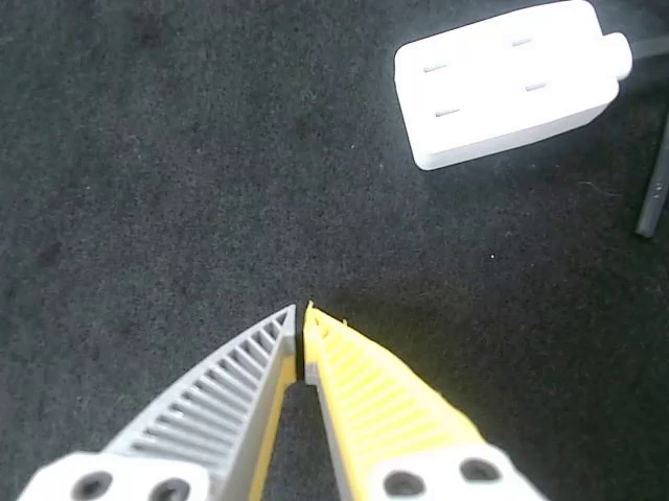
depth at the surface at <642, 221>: 129 mm
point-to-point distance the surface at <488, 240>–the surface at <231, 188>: 75 mm
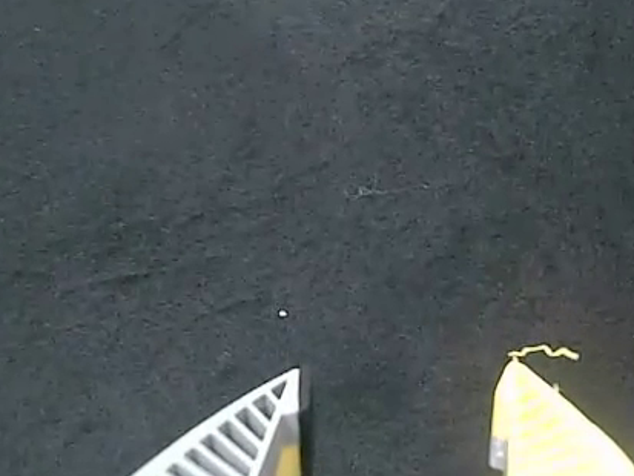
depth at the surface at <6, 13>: 262 mm
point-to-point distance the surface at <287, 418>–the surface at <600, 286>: 135 mm
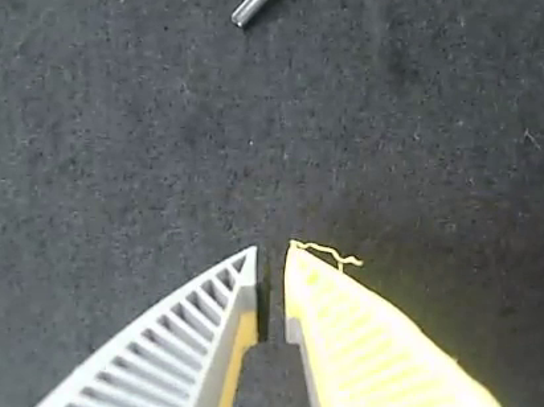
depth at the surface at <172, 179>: 155 mm
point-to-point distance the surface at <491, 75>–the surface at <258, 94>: 58 mm
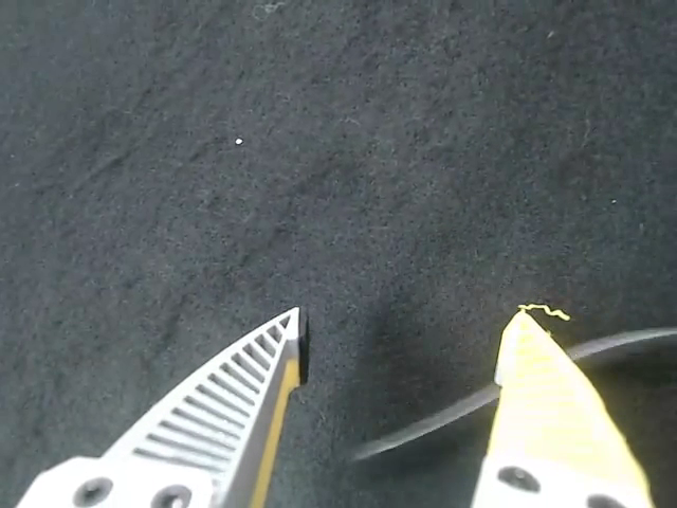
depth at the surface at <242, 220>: 160 mm
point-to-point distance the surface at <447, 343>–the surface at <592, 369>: 38 mm
